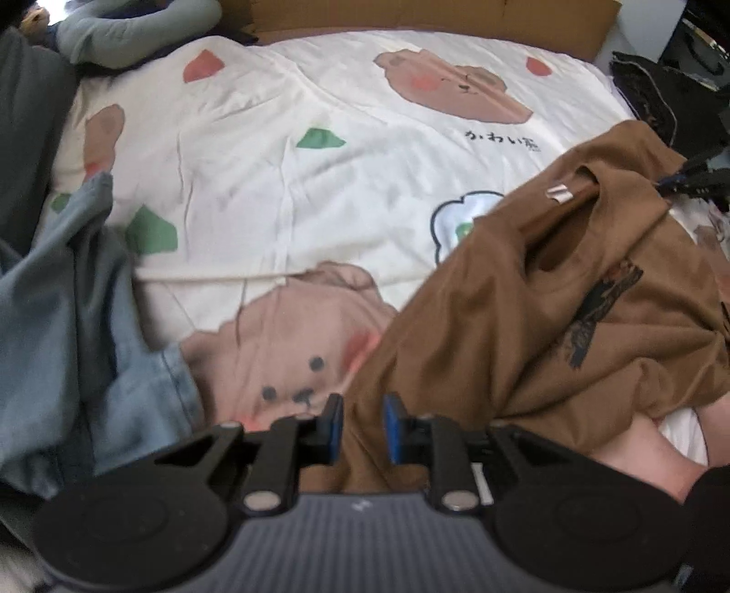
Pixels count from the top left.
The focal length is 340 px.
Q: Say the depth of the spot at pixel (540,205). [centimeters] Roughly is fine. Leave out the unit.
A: 25
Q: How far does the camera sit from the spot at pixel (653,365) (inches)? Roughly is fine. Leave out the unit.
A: 7
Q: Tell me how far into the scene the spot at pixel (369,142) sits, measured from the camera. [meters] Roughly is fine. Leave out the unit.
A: 0.33
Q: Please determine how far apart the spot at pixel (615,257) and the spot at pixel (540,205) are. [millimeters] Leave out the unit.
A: 97
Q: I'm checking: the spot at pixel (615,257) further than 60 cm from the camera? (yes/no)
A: No
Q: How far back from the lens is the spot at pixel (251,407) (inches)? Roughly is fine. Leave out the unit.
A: 9
